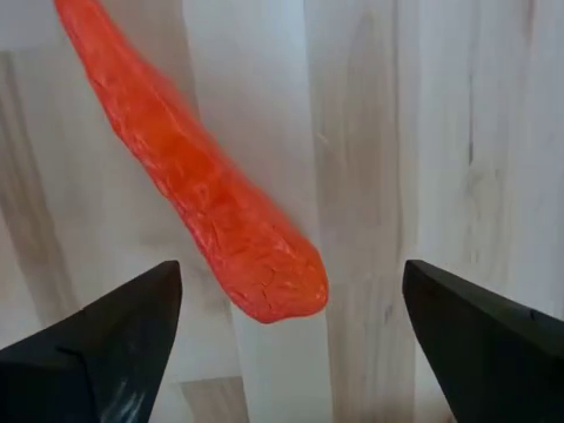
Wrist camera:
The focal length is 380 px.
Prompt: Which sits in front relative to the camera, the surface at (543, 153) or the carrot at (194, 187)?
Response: The carrot at (194, 187)

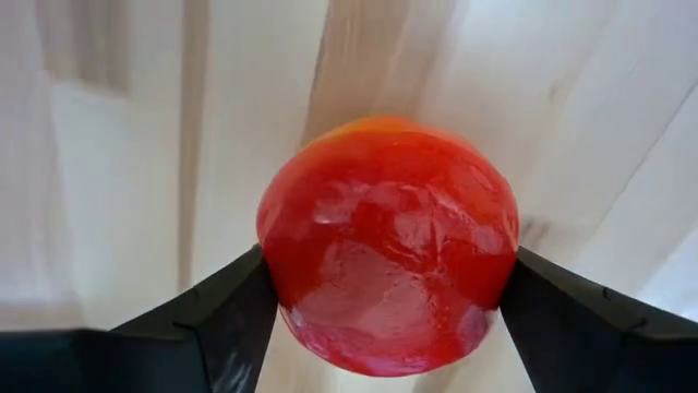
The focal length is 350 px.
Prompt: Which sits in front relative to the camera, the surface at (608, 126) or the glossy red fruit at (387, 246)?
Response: The glossy red fruit at (387, 246)

